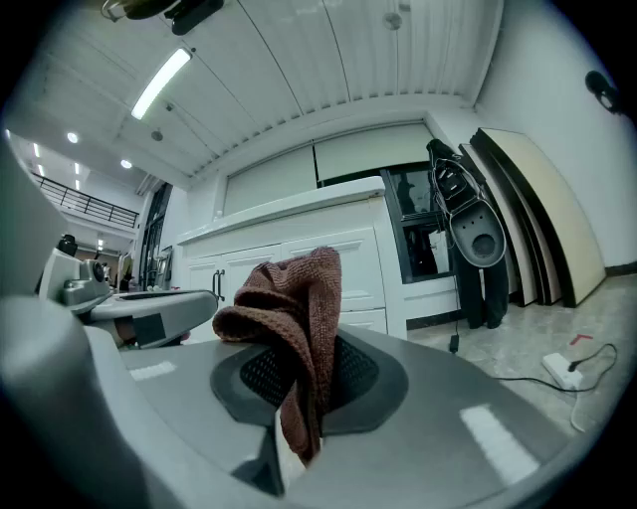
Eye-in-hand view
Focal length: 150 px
Which is farther from the spot the photo was taken from, the spot at pixel [426, 181] or the spot at pixel [291, 170]? Answer in a sentence.
Answer: Between the spot at pixel [426, 181] and the spot at pixel [291, 170], the more distant from the lens is the spot at pixel [291, 170].
I need to know: is the spot at pixel [214, 272] nearer the camera than the spot at pixel [392, 262] is? Yes or no?
Answer: no
Estimate the distance that separates the spot at pixel [407, 279] and the spot at pixel [291, 170]. I need it in mm. Answer in a sentence.
Answer: The distance separating the spot at pixel [407, 279] and the spot at pixel [291, 170] is roughly 2118 mm.
please estimate depth for the spot at pixel [407, 279]
I need it in mm. Answer in a sentence.
Answer: The range from the camera to the spot at pixel [407, 279] is 1396 mm.
Estimate depth: the spot at pixel [417, 292]. I need it in mm. Answer in a sentence.
Answer: In camera coordinates, the spot at pixel [417, 292] has a depth of 1165 mm.
In this picture, how far from the camera is the spot at pixel [442, 281]? I need it in mm. Answer in a sentence.
Answer: The spot at pixel [442, 281] appears at a camera distance of 1122 mm.
